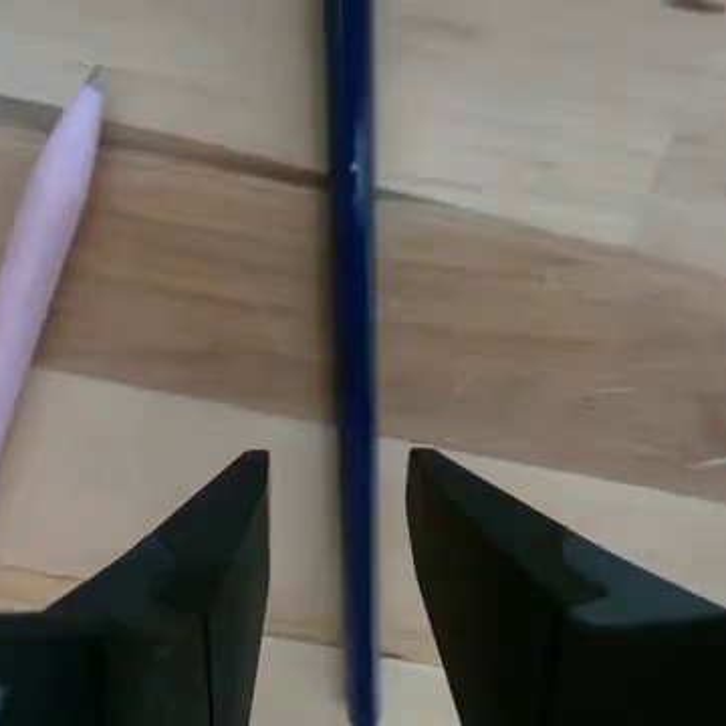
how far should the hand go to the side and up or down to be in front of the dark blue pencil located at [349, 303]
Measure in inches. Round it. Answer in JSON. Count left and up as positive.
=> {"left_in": 0, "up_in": 1}
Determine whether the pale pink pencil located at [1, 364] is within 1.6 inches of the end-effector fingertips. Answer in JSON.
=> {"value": false}
